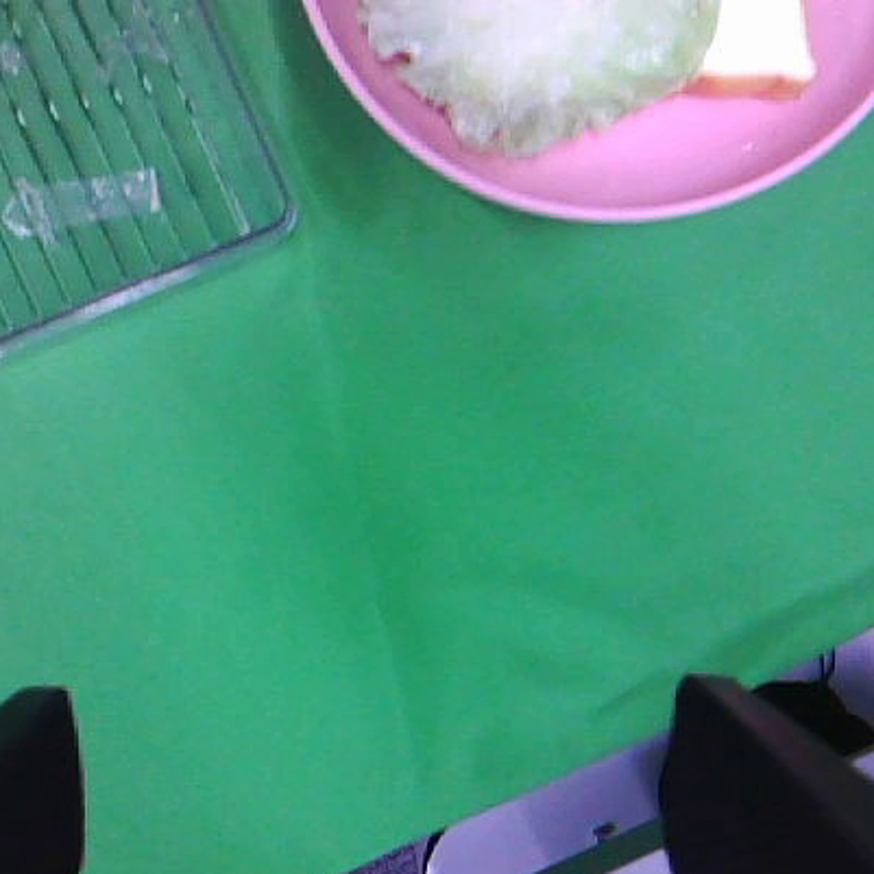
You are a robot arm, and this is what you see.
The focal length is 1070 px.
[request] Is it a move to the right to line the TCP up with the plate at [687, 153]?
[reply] yes
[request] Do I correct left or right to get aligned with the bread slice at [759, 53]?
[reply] right
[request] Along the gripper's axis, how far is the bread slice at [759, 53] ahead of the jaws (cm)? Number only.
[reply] 27.9
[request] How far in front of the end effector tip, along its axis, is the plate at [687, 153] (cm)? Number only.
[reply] 28.1
